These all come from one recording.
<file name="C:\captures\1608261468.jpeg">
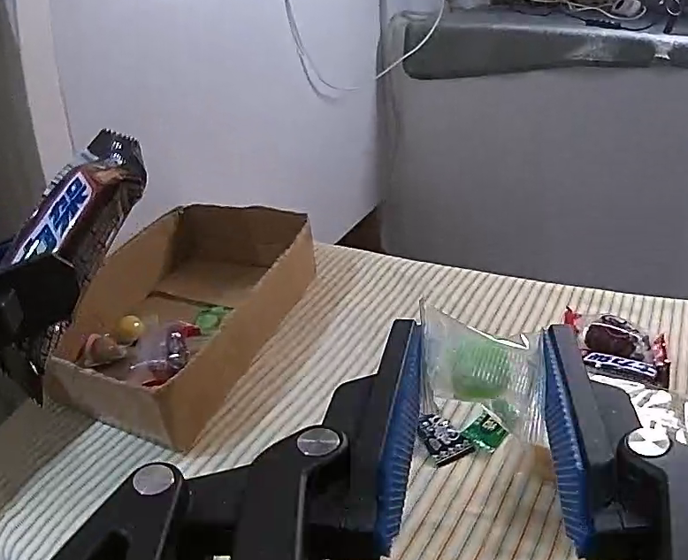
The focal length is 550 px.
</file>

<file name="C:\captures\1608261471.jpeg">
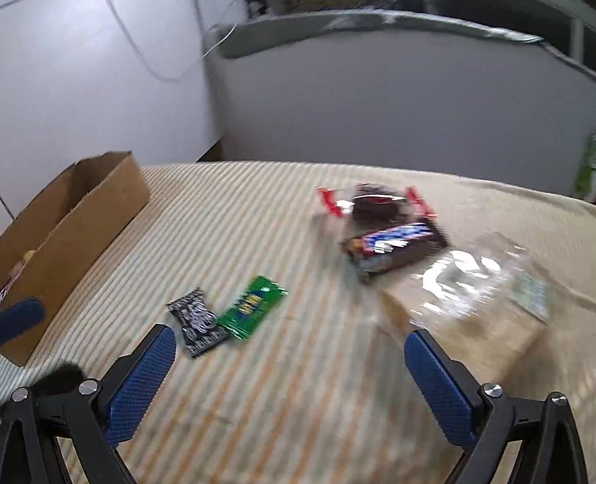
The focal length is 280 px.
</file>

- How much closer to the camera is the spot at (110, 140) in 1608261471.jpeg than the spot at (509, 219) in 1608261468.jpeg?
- 20.3 inches
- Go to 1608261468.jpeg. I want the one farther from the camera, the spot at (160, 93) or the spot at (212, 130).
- the spot at (212, 130)
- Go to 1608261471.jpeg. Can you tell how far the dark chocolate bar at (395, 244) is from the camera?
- about 6.9 inches
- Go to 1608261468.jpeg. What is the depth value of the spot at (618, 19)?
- about 32.7 inches
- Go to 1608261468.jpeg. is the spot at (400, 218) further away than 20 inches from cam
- yes
